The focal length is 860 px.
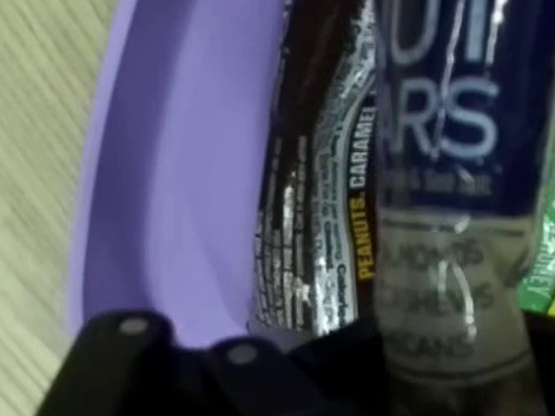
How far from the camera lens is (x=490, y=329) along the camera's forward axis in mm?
129

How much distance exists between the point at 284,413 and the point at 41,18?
0.135 m

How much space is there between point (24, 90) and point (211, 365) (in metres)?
0.115

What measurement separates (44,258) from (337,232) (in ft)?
0.264

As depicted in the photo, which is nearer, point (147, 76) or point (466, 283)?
point (466, 283)

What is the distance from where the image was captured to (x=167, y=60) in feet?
0.679

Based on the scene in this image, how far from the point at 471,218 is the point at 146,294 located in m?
0.117

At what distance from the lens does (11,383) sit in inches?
9.00

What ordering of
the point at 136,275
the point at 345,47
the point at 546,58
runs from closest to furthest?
the point at 546,58, the point at 345,47, the point at 136,275

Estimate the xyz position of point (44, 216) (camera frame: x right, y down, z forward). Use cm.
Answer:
(-5.9, 0.2, 21.7)

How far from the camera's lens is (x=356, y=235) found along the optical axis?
186 millimetres

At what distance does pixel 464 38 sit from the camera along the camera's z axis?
4.70 inches

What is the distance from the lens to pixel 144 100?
0.204 metres

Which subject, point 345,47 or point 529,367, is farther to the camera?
point 345,47

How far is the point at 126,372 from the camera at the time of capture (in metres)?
0.116

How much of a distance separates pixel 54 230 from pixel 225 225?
43 mm

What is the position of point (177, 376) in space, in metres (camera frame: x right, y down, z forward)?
(-0.015, 0.025, 0.126)

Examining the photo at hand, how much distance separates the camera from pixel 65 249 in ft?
0.722

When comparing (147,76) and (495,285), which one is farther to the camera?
(147,76)

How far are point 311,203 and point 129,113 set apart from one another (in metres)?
0.047

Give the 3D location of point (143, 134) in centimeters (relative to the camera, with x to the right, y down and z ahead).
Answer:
(-3.2, -1.8, 20.8)

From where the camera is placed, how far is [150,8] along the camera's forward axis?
0.615 feet

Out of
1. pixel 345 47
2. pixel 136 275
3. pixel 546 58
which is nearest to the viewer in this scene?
pixel 546 58
